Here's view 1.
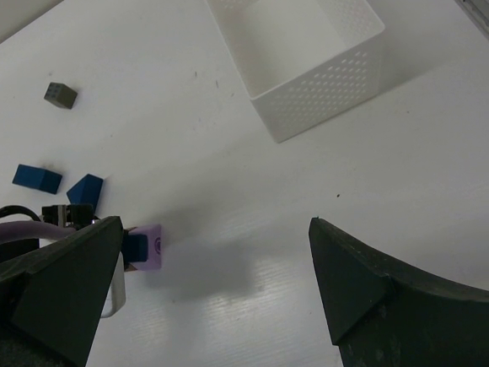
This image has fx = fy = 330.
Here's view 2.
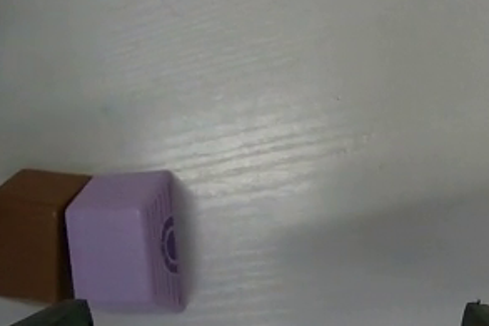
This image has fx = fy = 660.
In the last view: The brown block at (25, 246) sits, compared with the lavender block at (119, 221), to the left in the photo.
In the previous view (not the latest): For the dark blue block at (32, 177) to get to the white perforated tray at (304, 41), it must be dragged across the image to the right.
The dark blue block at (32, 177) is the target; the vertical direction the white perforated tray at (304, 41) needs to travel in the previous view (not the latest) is down.
